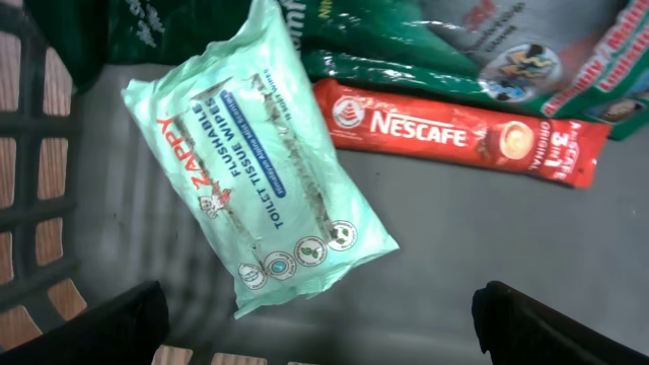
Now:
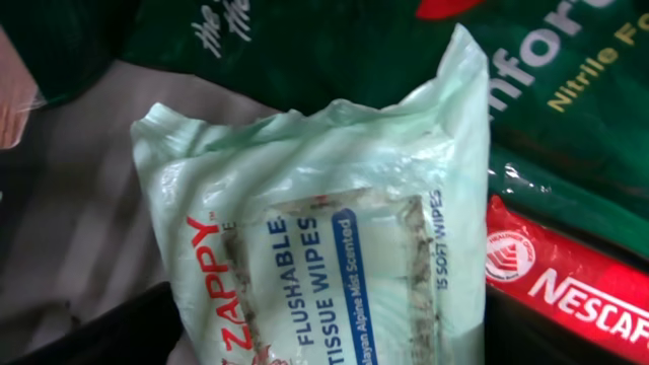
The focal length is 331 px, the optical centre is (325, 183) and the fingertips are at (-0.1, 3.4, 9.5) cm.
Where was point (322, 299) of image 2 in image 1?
[234, 144]
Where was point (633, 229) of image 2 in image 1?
[413, 74]
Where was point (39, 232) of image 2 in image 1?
[89, 173]
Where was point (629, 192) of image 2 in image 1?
[394, 51]
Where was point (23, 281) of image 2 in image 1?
[89, 206]
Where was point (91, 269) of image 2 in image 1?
[122, 188]
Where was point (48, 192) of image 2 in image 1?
[88, 146]
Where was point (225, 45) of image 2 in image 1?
[155, 38]
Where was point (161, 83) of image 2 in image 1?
[132, 71]
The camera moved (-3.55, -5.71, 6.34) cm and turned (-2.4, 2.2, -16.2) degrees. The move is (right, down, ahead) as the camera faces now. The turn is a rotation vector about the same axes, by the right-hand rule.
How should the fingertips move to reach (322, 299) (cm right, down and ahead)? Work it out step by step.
In image 1: (234, 144)
Lens distortion: small
Without the rotation = (234, 144) rotated by (2.4, -2.2, 16.2) degrees = (236, 103)
Parallax in y = 103 - 299 = -196 px
Pixels from centre = 103 - 183 = -80 px
Depth = (focal length * move down - pixels from centre * move ahead) / parallax = (331 * (-5.71) - (-80) * 6.34) / (-196) = (-1890.01 - (-507.2)) / (-196) = -1382.81 / (-196) = 7.1 cm
Right of the camera = (x - centre x) * depth / focal length = (322 - 325) * 7.1 / 331 = -0.1 cm
Down from the camera = (y - centre y) * depth / focal length = (299 - 183) * 7.1 / 331 = 2.5 cm
Offset = (right, down, depth) - fingertips = (-0.1, 2.5, 7.1) - (-0.1, 3.4, 9.5) = (0.0, -0.9, -2.4) cm
Between the fingers? no
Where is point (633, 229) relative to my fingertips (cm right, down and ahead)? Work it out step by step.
In image 1: (413, 74)
Lens distortion: small
Without the rotation = (413, 74) rotated by (2.4, -2.2, 16.2) degrees = (430, 87)
Parallax in x = 430 - 633 = -203 px
Pixels from centre = 430 - 325 = 105 px
Depth = (focal length * move right - pixels from centre * move ahead) / parallax = (331 * (-3.55) - 105 * 6.34) / (-203) = (-1175.05 - 665.7) / (-203) = -1840.75 / (-203) = 9.1 cm
Right of the camera = (x - centre x) * depth / focal length = (633 - 325) * 9.1 / 331 = 8.5 cm
Down from the camera = (y - centre y) * depth / focal length = (229 - 183) * 9.1 / 331 = 1.3 cm
Offset = (right, down, depth) - fingertips = (8.5, 1.3, 9.1) - (-0.1, 3.4, 9.5) = (8.6, -2.1, -0.4) cm
Between the fingers? no
